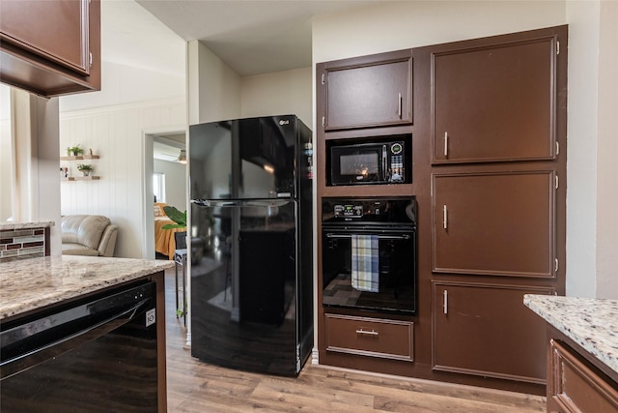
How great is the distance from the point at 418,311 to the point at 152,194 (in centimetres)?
403

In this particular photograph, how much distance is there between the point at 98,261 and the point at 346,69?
186 cm

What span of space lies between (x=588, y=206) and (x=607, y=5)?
94 centimetres

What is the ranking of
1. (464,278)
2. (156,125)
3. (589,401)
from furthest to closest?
(156,125) > (464,278) > (589,401)

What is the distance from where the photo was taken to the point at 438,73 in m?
1.84

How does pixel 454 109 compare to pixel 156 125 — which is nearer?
pixel 454 109

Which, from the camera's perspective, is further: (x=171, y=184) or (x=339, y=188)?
(x=171, y=184)

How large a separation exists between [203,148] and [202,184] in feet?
0.88

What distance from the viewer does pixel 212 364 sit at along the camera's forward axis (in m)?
2.14

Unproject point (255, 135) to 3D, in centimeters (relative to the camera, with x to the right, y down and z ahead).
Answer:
(-38, -49, 199)

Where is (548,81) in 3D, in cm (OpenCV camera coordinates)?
(142, -74, 168)

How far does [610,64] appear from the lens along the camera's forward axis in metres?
1.32

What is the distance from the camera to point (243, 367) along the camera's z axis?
205 centimetres

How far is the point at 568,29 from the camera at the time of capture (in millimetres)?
1645

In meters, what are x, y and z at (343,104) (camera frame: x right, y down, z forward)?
(0.24, -0.72, 2.03)

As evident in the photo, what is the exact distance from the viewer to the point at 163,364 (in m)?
1.19

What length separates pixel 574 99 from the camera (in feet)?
5.19

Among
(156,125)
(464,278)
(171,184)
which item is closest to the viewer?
(464,278)

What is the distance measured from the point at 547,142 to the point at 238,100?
2.65 meters

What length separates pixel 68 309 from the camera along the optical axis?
811mm

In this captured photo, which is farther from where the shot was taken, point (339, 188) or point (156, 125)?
point (156, 125)

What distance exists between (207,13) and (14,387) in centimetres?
225

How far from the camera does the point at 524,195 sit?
172 cm
